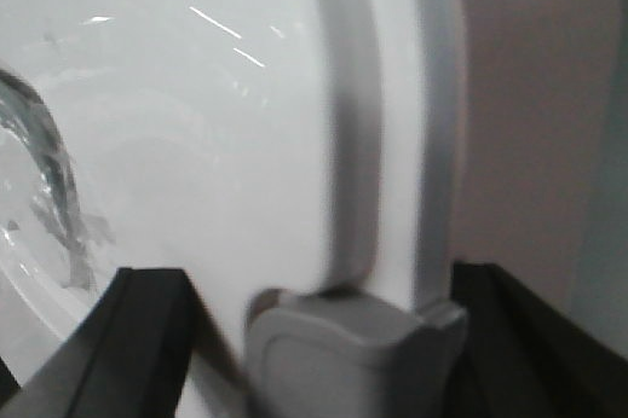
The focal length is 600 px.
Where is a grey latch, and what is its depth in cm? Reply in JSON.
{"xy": [350, 369], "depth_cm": 8.0}
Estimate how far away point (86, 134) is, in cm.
13.5
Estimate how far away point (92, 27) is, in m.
0.12
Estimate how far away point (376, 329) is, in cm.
8.1
